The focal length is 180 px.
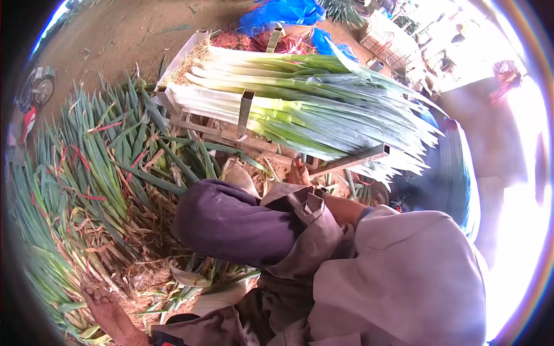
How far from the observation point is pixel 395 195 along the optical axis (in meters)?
0.857

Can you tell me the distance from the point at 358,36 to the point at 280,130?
4.769ft

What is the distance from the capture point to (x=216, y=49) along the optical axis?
1.687ft

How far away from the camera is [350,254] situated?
317 mm

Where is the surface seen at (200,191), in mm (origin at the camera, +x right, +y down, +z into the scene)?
(-120, 30, 261)

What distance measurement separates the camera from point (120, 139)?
1.640ft

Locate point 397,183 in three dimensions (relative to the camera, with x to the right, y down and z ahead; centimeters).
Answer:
(68.9, 6.4, 84.4)

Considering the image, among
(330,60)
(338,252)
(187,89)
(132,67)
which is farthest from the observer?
(132,67)

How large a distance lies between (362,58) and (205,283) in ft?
5.925

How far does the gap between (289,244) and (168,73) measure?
0.580 meters

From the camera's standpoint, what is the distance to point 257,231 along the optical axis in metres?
0.271

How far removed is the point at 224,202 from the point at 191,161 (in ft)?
1.623

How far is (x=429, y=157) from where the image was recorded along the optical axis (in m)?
0.701

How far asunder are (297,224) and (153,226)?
20.47 inches

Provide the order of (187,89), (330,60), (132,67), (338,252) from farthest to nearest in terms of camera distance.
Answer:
(132,67), (330,60), (187,89), (338,252)

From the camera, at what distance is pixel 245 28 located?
844 millimetres

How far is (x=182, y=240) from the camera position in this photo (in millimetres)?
248

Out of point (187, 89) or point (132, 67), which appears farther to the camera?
point (132, 67)

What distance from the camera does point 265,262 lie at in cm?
29.7

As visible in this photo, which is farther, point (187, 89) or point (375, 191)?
point (375, 191)

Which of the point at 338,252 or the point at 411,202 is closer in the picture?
the point at 338,252

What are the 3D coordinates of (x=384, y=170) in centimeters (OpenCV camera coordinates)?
(40.8, -0.8, 58.5)

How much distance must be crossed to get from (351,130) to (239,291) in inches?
25.79
